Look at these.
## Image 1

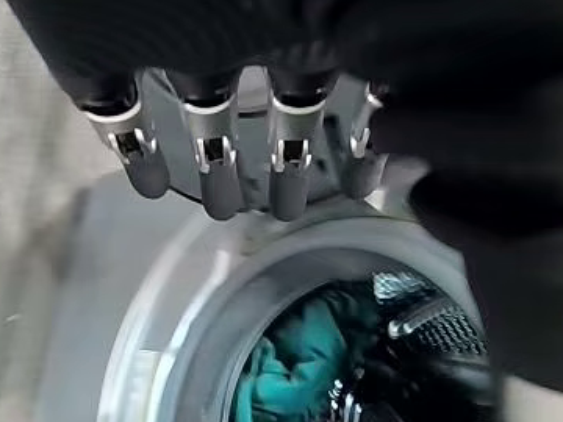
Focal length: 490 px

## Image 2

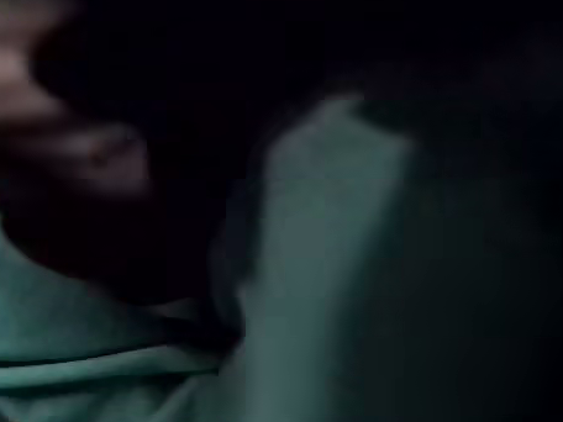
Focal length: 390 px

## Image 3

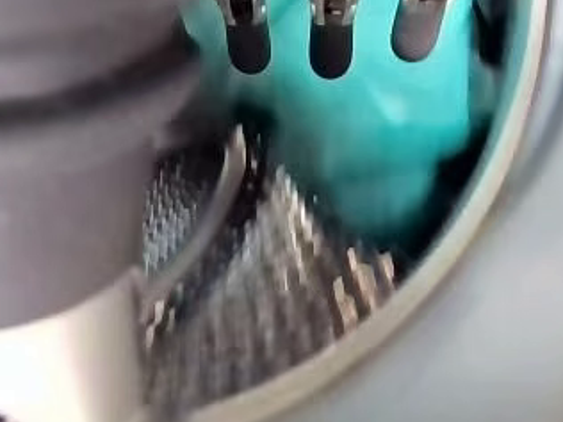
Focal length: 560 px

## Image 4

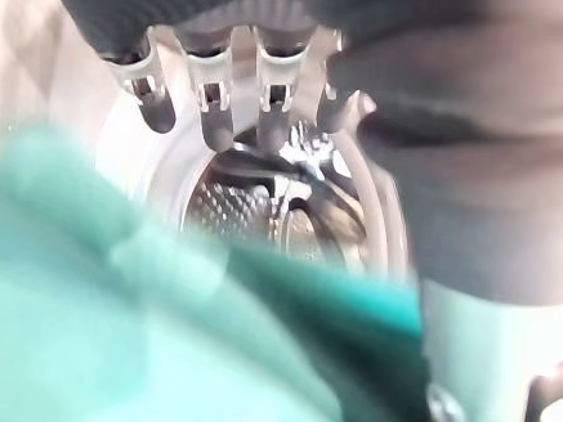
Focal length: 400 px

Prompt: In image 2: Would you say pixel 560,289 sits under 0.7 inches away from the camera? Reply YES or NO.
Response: NO

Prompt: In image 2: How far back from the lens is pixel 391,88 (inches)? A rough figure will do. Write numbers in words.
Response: four inches

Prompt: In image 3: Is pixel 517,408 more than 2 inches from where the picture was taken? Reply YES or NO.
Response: YES

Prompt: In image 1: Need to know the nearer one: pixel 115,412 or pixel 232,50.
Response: pixel 232,50

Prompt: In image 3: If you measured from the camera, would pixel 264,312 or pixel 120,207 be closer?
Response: pixel 120,207

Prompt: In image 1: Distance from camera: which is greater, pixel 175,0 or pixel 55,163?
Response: pixel 55,163

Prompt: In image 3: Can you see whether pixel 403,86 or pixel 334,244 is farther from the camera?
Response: pixel 403,86

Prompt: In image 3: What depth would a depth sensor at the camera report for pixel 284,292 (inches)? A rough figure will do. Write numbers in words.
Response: four inches

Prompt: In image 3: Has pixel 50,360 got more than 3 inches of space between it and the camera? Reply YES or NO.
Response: NO

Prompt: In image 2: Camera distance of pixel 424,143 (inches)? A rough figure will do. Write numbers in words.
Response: four inches

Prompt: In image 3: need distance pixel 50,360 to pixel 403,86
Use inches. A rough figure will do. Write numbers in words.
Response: four inches

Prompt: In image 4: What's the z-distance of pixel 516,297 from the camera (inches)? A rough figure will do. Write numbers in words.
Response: three inches

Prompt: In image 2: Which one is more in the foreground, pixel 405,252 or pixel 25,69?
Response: pixel 405,252

